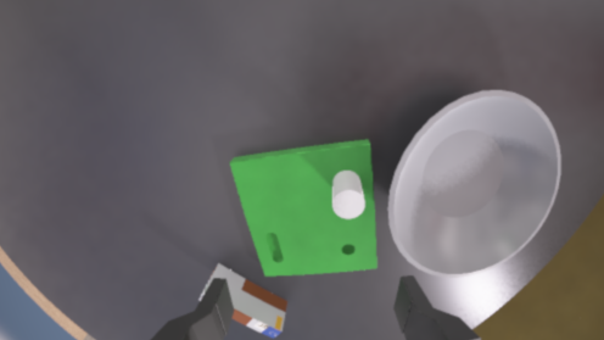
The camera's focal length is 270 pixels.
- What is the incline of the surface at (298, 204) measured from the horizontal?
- around 0°
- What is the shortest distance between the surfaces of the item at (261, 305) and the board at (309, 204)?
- around 2.3cm
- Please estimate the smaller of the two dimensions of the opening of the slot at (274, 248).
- around 0.8cm
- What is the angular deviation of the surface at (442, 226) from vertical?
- around 53°
